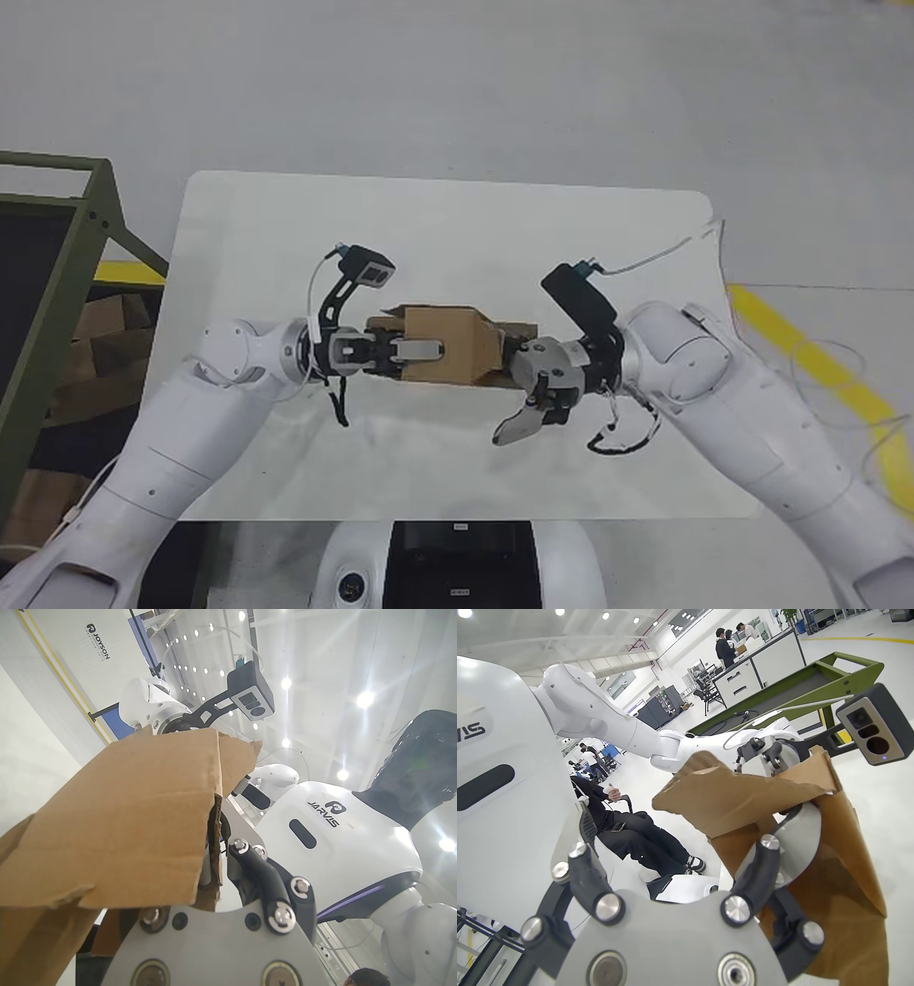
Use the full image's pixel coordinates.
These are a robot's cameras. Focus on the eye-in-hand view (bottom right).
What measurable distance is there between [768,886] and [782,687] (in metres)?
0.846

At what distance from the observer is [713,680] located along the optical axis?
1454 millimetres

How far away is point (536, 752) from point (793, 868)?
29.1 cm

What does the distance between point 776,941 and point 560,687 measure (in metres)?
0.426

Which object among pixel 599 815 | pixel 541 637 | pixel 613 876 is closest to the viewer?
pixel 613 876

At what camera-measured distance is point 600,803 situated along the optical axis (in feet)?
3.570

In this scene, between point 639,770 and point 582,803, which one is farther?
point 639,770

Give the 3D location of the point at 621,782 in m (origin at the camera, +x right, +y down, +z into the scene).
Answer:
(-1.273, -0.143, 3.673)

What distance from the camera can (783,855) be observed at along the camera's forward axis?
7.8cm

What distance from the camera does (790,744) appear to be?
0.225 metres

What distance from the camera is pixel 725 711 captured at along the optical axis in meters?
0.814

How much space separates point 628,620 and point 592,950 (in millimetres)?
6866

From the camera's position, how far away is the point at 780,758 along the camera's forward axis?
16.8cm

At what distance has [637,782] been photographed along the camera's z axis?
3167 millimetres

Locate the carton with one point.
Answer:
(832, 859)

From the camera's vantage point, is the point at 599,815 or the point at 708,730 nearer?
the point at 708,730

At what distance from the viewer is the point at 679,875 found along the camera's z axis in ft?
2.577

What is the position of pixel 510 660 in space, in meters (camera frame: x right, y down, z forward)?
(-3.406, -2.586, 3.094)
